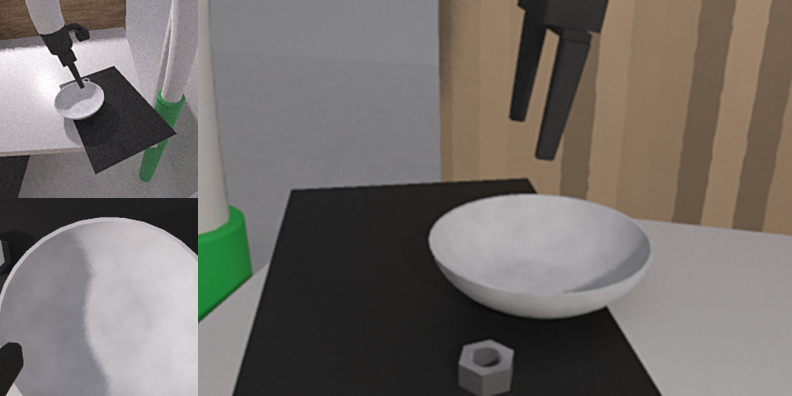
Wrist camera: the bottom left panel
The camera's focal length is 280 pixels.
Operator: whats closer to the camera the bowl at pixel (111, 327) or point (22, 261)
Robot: Point (22, 261)
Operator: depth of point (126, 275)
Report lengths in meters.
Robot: Approximately 0.236 m
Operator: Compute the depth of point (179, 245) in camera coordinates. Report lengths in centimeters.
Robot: Approximately 19.3 cm
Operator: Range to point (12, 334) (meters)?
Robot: Approximately 0.220 m
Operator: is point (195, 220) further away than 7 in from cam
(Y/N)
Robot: Y
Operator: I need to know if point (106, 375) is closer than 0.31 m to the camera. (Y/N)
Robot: Y
